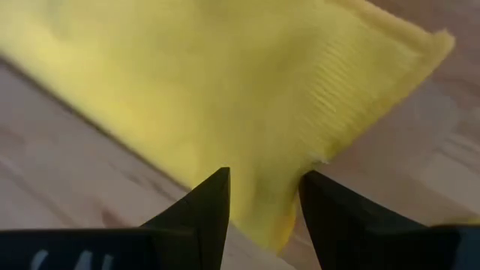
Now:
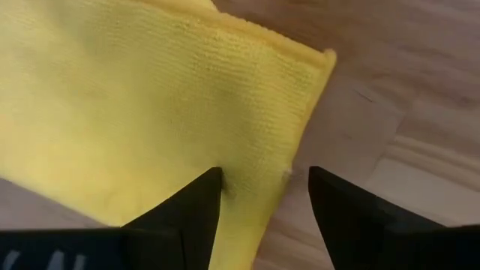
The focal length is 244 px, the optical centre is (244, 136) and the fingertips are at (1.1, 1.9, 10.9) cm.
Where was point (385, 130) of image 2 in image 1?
[444, 128]
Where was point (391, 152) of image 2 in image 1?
[445, 148]
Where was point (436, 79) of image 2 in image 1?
out of view
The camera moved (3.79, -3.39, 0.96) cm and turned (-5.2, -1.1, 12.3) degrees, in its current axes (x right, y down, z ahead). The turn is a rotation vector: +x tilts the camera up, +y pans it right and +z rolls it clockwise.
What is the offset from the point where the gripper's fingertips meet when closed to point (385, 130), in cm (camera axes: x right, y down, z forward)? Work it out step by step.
Same point in image 1: (444, 128)
Lens distortion: small
Corrected for the turn = (444, 128) rotated by (5.2, 1.1, -12.3) degrees = (446, 61)
Parallax in y = 61 - 130 = -69 px
Pixels from centre = 61 - 136 = -75 px
Depth = (focal length * move down - pixels from centre * move ahead) / parallax = (244 * (-3.39) - (-75) * 0.96) / (-69) = (-827.16 - (-72)) / (-69) = -755.16 / (-69) = 10.9 cm
Right of the camera = (x - centre x) * depth / focal length = (385 - 244) * 10.9 / 244 = 6.3 cm
Down from the camera = (y - centre y) * depth / focal length = (130 - 136) * 10.9 / 244 = -0.3 cm
From the fingertips = (right, down, depth) - fingertips = (6.3, -0.3, 10.9) - (1.1, 1.9, 10.9) = (5.2, -2.2, 0.0) cm
Is that point where the fingertips would close? no
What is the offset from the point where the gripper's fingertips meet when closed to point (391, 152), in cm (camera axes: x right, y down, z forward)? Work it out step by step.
Same point in image 1: (445, 148)
Lens distortion: small
Corrected for the turn = (445, 148) rotated by (5.2, 1.1, -12.3) degrees = (450, 81)
Parallax in y = 81 - 152 = -71 px
Pixels from centre = 81 - 136 = -55 px
Depth = (focal length * move down - pixels from centre * move ahead) / parallax = (244 * (-3.39) - (-55) * 0.96) / (-71) = (-827.16 - (-52.8)) / (-71) = -774.36 / (-71) = 10.9 cm
Right of the camera = (x - centre x) * depth / focal length = (391 - 244) * 10.9 / 244 = 6.6 cm
Down from the camera = (y - centre y) * depth / focal length = (152 - 136) * 10.9 / 244 = 0.7 cm
From the fingertips = (right, down, depth) - fingertips = (6.6, 0.7, 10.9) - (1.1, 1.9, 10.9) = (5.5, -1.2, 0.0) cm
Is that point where the fingertips would close? no
